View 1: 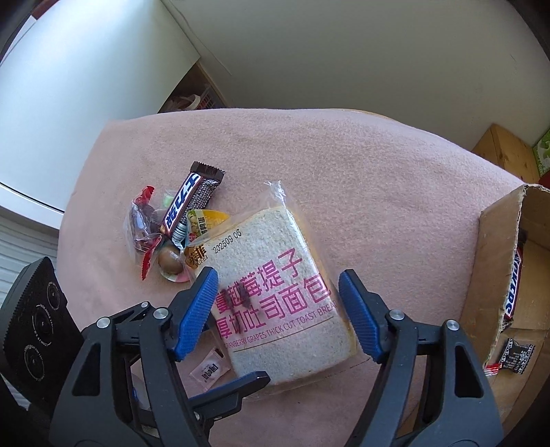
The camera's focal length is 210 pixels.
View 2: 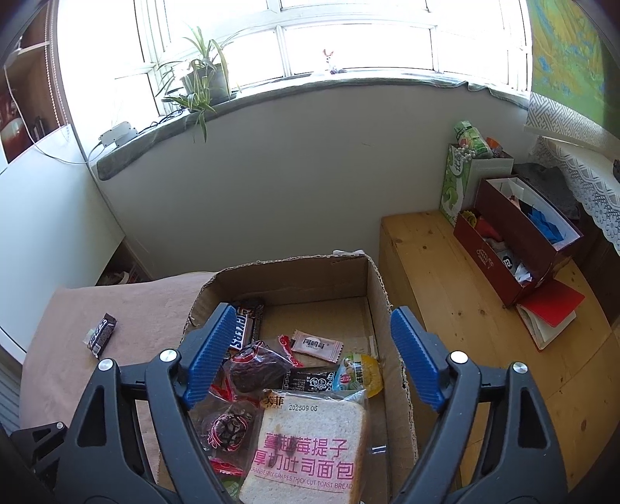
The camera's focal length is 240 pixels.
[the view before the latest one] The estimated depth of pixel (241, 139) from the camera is 18.6 cm.
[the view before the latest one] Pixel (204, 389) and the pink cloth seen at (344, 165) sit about 21.7 cm from each other.
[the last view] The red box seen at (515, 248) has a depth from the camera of 42.9 cm.
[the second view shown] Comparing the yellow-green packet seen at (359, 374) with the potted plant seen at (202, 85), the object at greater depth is the potted plant.
